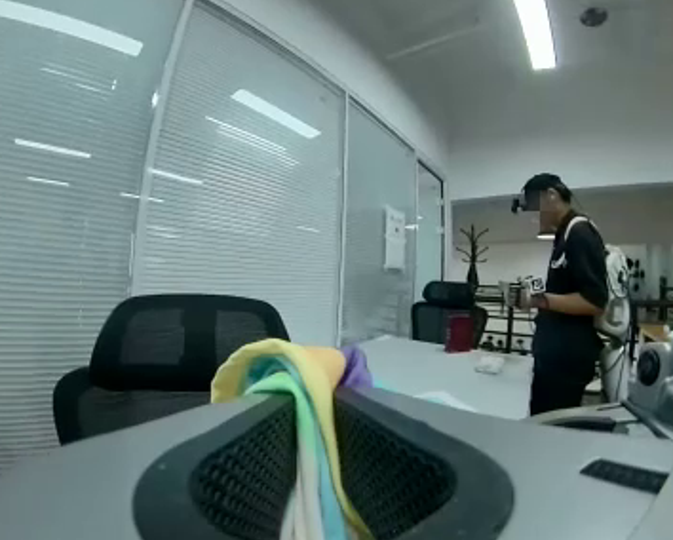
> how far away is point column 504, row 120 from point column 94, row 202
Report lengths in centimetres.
Roughly 375.8 centimetres in a straight line.
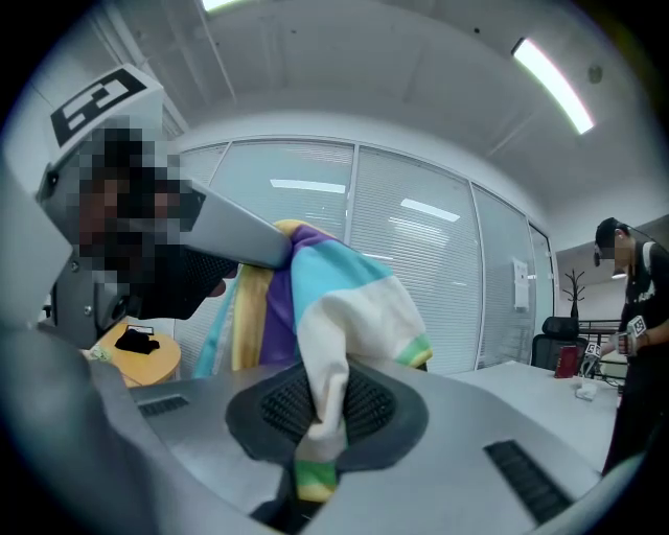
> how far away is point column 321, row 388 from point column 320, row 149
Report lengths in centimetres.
Roughly 130.4 centimetres in a straight line.
